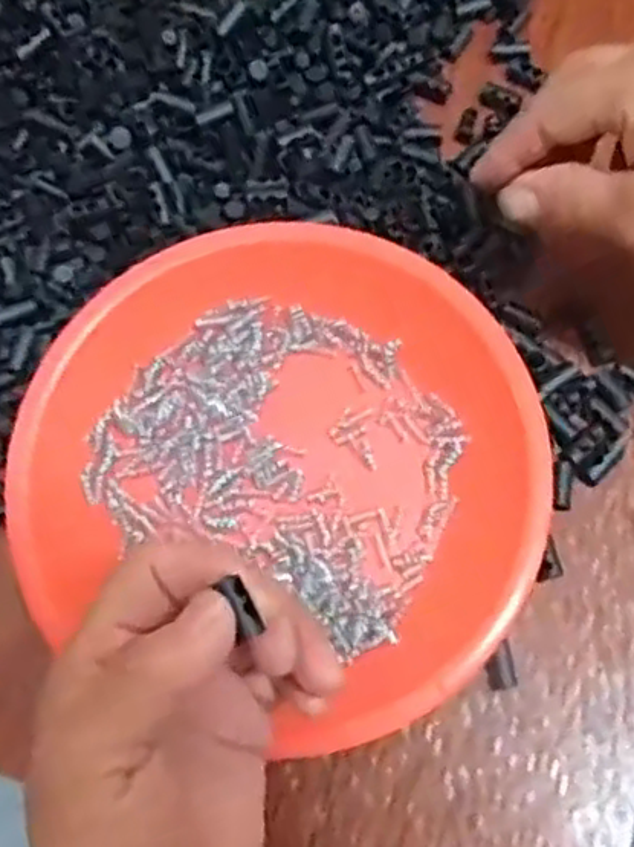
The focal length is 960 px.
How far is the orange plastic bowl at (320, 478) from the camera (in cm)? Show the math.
Endpoints: (5, 489), (551, 489)
True span ≈ 20.8 cm
Span in the image = 551 − 5 = 546 px
Distance from the camera = focal length × true span ÷ span in the image = 960 × 20.8 ÷ 546 = 36.6 cm
